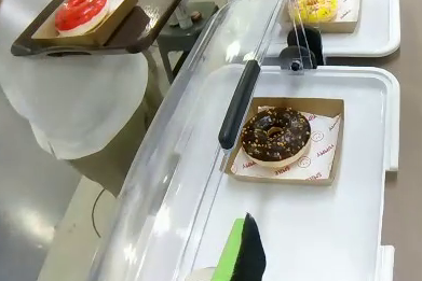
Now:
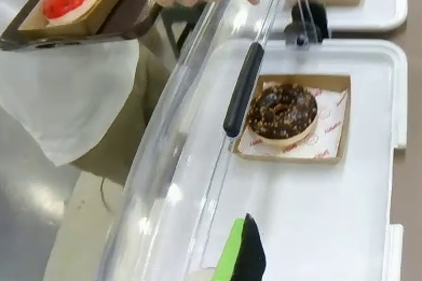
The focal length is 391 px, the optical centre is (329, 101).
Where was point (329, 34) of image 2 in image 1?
[324, 60]
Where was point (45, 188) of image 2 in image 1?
[35, 213]
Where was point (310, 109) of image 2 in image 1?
[303, 132]
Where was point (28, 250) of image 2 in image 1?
[18, 268]
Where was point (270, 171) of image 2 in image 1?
[263, 192]
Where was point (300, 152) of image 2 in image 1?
[293, 174]
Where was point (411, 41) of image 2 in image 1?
[404, 68]
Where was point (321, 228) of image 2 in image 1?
[312, 249]
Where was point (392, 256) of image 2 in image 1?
[383, 276]
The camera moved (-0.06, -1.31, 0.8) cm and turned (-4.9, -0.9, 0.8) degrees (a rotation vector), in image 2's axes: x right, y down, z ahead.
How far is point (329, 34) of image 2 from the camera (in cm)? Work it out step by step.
In image 1: (324, 60)
Lens distortion: small
Without the rotation = (324, 60) rotated by (4.9, 0.9, -0.8) degrees = (329, 26)
Parallax in y = 26 - 34 = -8 px, too small to triangulate
Depth ≈ 61.9 cm
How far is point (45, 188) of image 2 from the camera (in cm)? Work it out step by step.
In image 1: (35, 213)
Lens distortion: too large to triangulate
Depth ≈ 151.5 cm
